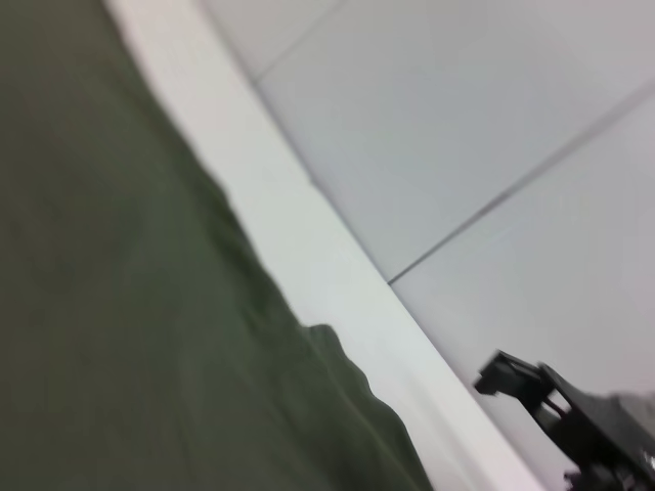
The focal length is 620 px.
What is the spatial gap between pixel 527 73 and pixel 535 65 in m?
0.01

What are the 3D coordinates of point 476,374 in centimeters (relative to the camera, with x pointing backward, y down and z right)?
(-80.9, 16.2, 20.1)

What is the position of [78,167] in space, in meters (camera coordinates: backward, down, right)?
(-0.416, -0.055, -0.161)

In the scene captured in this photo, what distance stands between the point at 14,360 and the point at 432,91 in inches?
27.01

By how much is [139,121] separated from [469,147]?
0.45 metres

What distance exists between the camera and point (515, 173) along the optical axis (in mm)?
801

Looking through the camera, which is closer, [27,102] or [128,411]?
[128,411]

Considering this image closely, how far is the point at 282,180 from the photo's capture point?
2.558ft

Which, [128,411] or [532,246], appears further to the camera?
[532,246]

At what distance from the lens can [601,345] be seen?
0.76 metres

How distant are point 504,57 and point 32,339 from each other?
70.1 centimetres

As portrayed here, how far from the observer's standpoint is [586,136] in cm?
77.3

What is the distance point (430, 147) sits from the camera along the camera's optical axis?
0.84 metres

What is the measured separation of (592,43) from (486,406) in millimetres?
471

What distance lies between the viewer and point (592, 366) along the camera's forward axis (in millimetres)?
762

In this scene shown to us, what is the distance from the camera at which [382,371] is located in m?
0.61

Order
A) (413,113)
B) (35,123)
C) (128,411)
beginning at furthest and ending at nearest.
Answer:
(413,113) > (35,123) > (128,411)

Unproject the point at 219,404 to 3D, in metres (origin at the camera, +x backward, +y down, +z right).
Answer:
(-0.364, 0.090, -0.059)

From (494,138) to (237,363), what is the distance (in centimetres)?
53.6

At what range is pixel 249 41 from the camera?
3.081 feet

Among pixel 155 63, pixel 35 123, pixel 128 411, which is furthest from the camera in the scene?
pixel 155 63

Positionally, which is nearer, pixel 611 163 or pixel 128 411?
pixel 128 411

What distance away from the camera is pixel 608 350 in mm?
755
